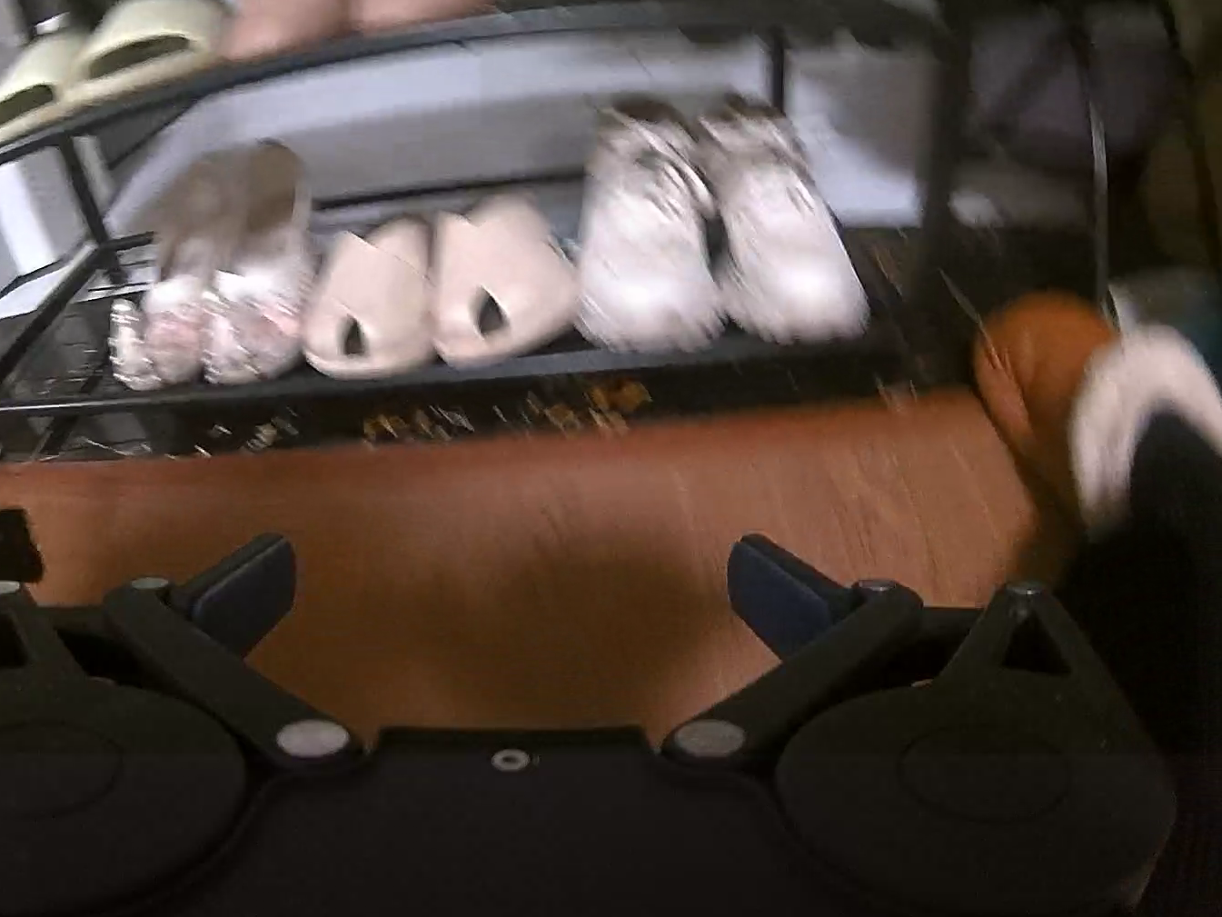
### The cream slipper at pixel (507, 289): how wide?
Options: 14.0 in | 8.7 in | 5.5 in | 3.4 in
3.4 in

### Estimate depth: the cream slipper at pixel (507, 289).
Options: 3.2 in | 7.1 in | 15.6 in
15.6 in

